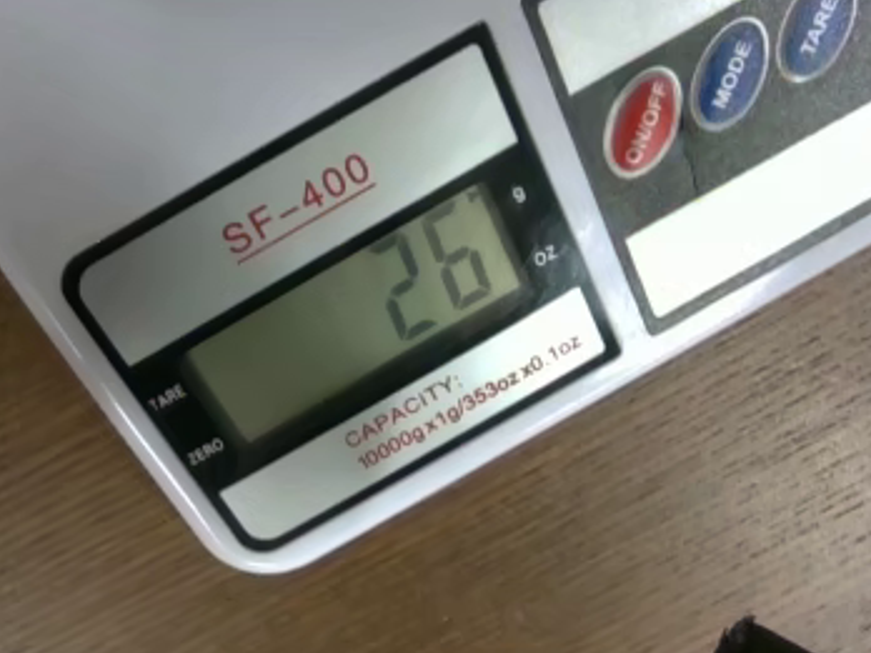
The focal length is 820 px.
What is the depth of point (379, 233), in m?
0.117
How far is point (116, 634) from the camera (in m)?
0.150
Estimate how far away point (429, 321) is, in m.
0.123
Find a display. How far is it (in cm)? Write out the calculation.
Pixel: (431, 273)
Edges: (213, 398), (501, 235)
Apparent size = √((501 − 213)² + (398 − 235)²) = 331 px
Physical size ≈ 4.9 cm
Distance = focal length × physical size / apparent size = 820 × 4.9 / 331 = 12.1 cm
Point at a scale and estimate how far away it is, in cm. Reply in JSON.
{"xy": [381, 173], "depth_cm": 11.4}
